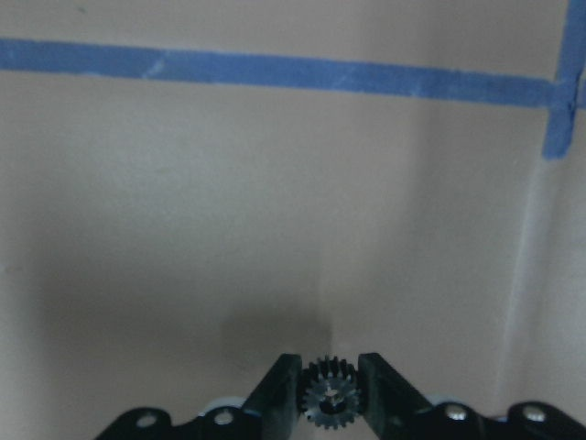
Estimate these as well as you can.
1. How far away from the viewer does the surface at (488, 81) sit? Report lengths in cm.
14.5
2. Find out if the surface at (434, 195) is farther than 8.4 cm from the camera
Yep
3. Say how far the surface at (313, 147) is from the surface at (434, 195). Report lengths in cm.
4.7
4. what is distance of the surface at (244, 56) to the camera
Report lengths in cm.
14.2
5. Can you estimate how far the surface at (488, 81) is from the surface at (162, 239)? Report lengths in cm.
12.7
